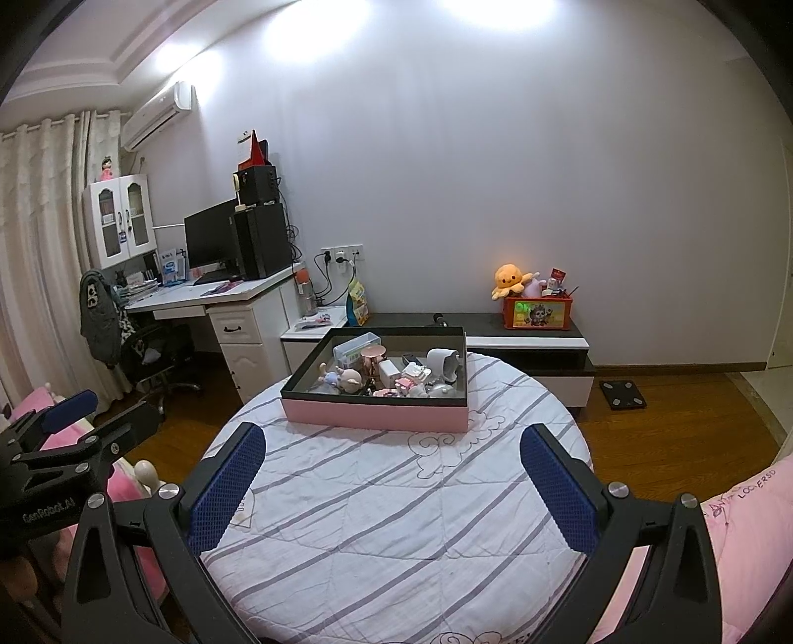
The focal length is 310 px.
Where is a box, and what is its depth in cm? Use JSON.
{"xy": [304, 405], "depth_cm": 44.2}
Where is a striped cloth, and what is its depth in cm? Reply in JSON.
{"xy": [375, 537], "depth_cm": 27.1}
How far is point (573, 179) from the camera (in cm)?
116.0
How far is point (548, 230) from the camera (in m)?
1.313
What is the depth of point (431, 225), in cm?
144.7
